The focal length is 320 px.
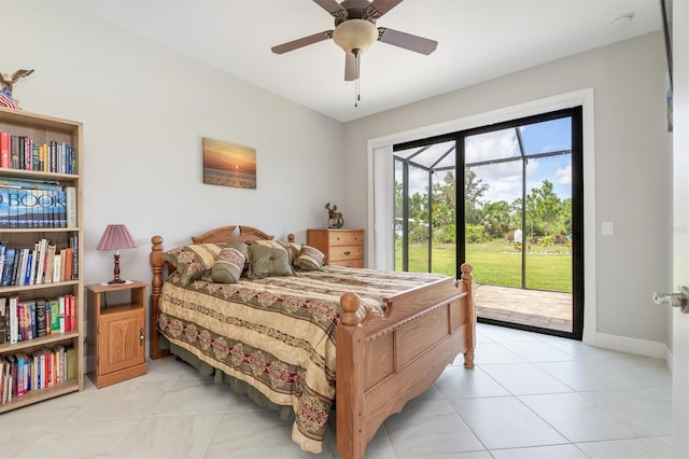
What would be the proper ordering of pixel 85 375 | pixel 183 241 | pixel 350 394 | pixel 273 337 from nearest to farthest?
pixel 350 394 → pixel 273 337 → pixel 85 375 → pixel 183 241

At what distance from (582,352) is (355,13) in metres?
3.27

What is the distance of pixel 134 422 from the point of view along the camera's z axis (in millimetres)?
1811

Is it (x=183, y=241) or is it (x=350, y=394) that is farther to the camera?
(x=183, y=241)

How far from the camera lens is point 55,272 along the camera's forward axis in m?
2.08

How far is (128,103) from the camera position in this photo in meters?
2.66

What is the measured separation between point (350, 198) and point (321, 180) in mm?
564

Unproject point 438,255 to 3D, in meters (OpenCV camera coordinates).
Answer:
(1.25, 0.35, 4.18)

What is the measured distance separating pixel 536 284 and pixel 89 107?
4755 mm

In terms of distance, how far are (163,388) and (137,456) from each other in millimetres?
716

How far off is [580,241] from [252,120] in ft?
12.0

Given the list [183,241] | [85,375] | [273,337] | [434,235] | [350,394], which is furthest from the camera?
[434,235]

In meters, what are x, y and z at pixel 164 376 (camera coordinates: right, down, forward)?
(-1.37, 1.11, 2.40)

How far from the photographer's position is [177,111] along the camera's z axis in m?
2.97

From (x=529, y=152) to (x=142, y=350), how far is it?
4.26m

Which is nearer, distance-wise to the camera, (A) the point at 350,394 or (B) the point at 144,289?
(A) the point at 350,394

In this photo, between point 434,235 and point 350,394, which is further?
point 434,235

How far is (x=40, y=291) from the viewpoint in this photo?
2.26m

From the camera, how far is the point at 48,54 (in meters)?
2.29

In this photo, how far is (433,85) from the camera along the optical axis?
3.59 metres

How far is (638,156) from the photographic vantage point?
2707mm

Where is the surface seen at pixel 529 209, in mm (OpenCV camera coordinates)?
(2136, -230, 3660)

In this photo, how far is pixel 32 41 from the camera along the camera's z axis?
2.22 m
